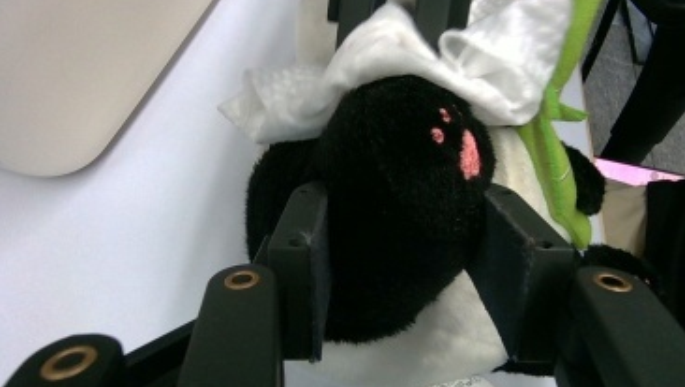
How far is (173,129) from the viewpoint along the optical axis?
275 mm

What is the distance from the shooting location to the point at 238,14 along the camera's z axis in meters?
0.32

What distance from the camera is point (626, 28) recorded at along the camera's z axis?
123.3cm

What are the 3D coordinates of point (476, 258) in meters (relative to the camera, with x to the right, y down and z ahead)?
(0.032, 0.016, 0.096)

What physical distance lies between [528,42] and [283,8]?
0.26m

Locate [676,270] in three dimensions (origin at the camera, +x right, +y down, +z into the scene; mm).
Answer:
(266, 61, 307)

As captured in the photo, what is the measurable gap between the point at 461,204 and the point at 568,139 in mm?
219

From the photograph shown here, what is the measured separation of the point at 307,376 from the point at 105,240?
14.1cm

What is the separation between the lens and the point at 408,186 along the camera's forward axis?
87 mm

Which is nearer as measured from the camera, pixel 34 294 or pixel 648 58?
pixel 34 294

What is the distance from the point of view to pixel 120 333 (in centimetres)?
22.0

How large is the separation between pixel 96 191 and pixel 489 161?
9.69 inches

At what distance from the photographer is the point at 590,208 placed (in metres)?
0.17

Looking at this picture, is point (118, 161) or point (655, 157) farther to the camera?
point (655, 157)

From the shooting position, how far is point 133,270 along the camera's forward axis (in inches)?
9.24

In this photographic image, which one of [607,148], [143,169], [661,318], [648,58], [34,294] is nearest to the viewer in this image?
[661,318]

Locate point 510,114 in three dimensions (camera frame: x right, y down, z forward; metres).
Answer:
(0.041, -0.019, 0.097)

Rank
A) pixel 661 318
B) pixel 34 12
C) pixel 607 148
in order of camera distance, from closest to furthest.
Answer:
pixel 661 318
pixel 34 12
pixel 607 148

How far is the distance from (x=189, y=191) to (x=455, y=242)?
204 mm

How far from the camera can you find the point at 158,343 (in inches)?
2.68

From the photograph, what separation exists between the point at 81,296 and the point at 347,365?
0.17 m

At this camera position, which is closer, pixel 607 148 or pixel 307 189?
pixel 307 189

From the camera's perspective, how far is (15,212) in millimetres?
252
